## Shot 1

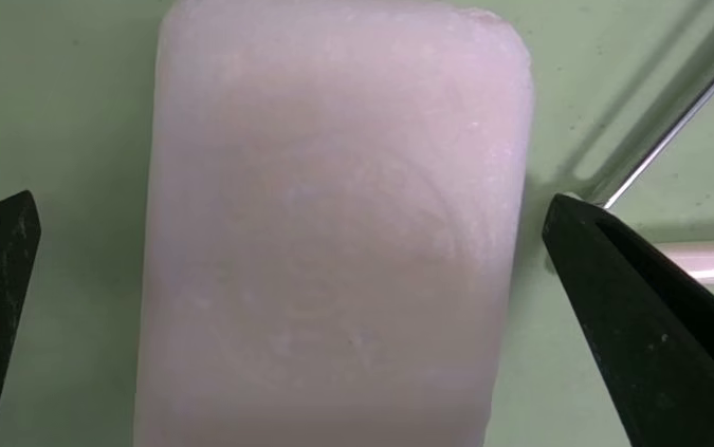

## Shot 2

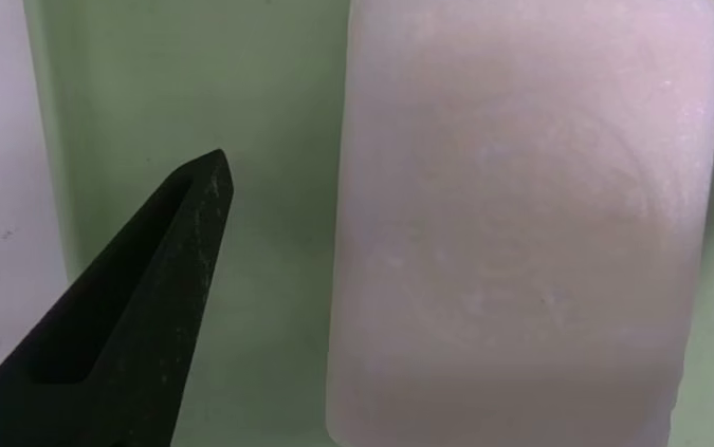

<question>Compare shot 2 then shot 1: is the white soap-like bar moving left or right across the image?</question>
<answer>left</answer>
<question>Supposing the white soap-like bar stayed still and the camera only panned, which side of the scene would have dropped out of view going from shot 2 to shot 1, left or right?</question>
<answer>left</answer>
